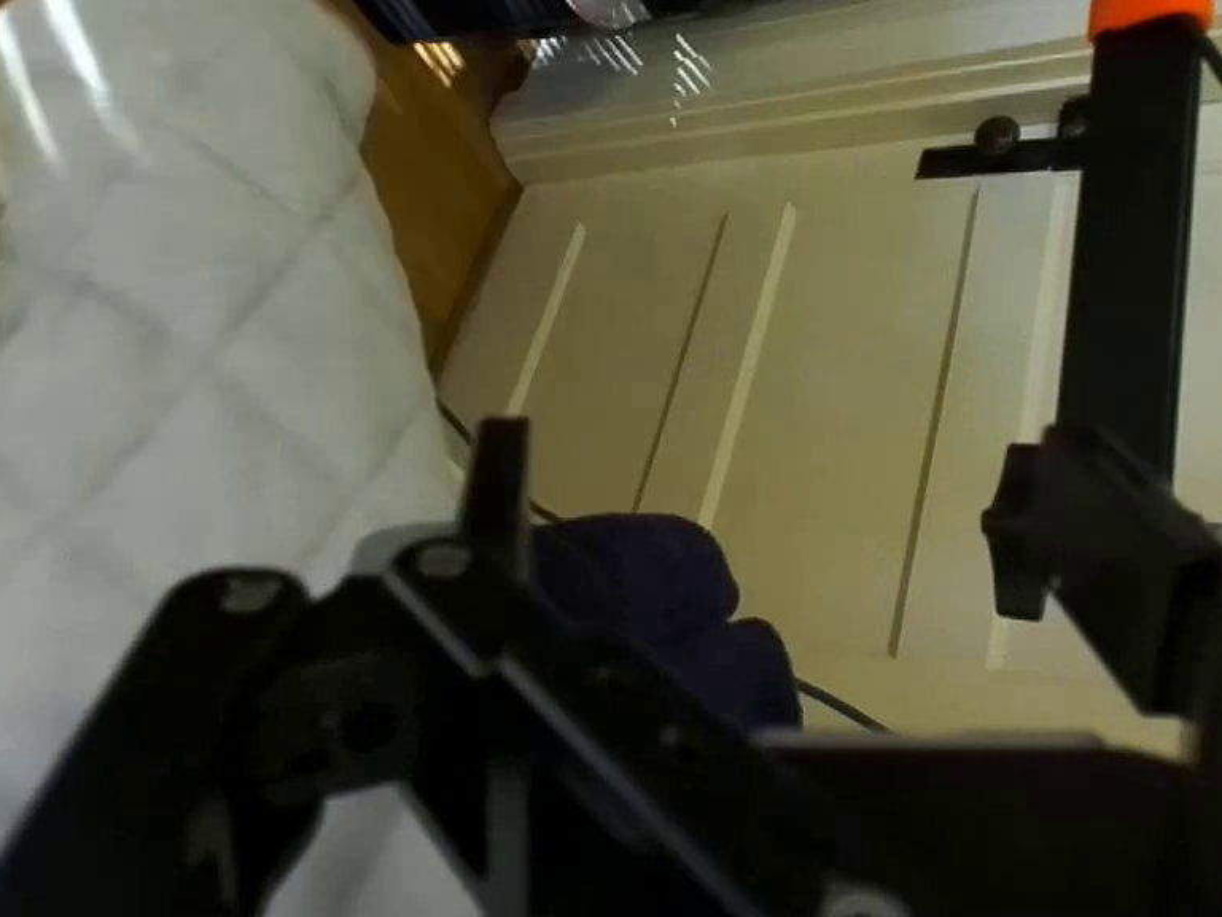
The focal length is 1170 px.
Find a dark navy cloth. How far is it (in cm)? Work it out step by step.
Position in the image: (629, 569)
Edge pixels: (556, 522), (792, 673)
Span in pixels = √((792 − 556)² + (673 − 522)²) = 280 px
Real span ≈ 12.1 cm
Depth = focal length × real span / span in pixels = 1170 × 12.1 / 280 = 50.6 cm
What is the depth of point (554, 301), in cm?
180.8
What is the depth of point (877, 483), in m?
1.35
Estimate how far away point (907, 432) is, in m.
1.37
